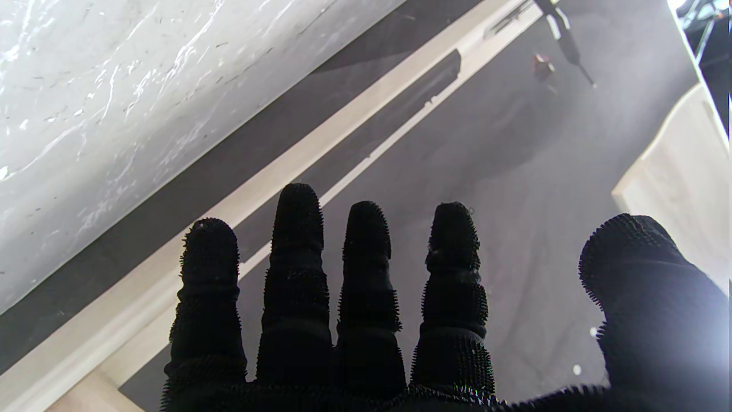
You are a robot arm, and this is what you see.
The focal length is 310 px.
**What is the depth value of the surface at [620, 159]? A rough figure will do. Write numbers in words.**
Seventy-two centimetres.

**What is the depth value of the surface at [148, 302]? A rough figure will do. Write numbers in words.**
Thirty-nine centimetres.

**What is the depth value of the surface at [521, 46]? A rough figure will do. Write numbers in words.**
Sixty-four centimetres.

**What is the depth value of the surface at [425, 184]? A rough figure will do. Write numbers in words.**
Fifty-five centimetres.

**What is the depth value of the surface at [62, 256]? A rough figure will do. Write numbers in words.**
Thirty-four centimetres.

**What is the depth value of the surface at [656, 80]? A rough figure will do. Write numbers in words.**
Seventy-eight centimetres.

